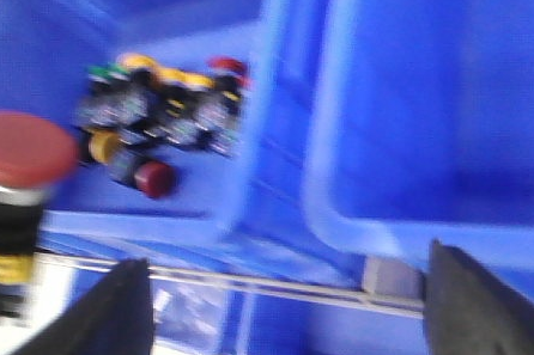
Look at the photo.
1. How far ahead of the fingertips, along the approach axis, is the dark red domed plastic button at pixel 14,148?
[A] 42 cm
[B] 9 cm
[C] 91 cm
[D] 19 cm
B
2. Say whether the arm needs to shift left or right to align with the dark red domed plastic button at pixel 14,148.
[A] right
[B] left
B
